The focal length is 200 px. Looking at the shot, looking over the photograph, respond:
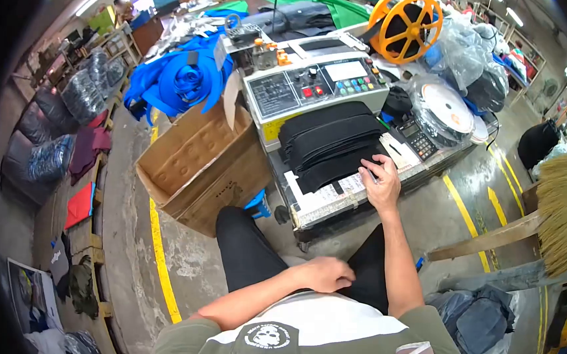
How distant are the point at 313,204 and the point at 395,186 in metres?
0.21

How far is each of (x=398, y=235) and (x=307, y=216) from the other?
227 mm

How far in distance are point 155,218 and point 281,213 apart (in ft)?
3.72

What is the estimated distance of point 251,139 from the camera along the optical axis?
0.67m

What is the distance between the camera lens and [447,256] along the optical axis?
3.144 feet

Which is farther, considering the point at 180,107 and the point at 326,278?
the point at 180,107

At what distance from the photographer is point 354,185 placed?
51.2 cm

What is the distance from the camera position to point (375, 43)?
61.9 cm

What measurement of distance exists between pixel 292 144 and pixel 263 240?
0.31 m

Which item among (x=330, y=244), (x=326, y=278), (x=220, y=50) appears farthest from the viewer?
(x=330, y=244)

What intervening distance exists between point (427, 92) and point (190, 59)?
908mm

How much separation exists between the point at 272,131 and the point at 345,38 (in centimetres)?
45.5

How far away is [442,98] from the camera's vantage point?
560 millimetres

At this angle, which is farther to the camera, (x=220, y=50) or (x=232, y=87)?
(x=232, y=87)

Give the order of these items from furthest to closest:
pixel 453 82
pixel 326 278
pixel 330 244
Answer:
pixel 330 244, pixel 453 82, pixel 326 278

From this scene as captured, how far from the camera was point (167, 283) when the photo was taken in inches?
41.33

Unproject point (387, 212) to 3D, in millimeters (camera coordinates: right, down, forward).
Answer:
(251, 85, 443)

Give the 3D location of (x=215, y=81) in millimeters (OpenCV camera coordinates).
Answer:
(-254, -350, 662)

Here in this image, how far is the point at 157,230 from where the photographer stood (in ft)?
4.03

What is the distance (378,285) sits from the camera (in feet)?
1.76

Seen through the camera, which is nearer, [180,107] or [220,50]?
[220,50]

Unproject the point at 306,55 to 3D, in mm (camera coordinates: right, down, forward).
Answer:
(62, -364, 527)

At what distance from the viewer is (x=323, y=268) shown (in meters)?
0.39
